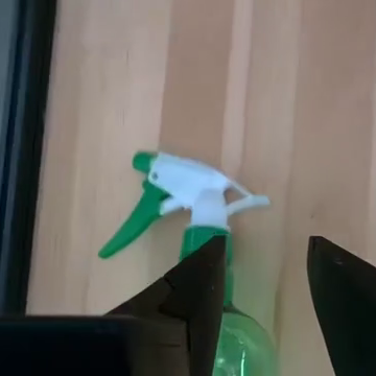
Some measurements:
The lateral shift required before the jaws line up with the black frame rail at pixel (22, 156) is 17.2 cm to the left.
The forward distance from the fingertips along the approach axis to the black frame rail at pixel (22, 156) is 15.1 cm.
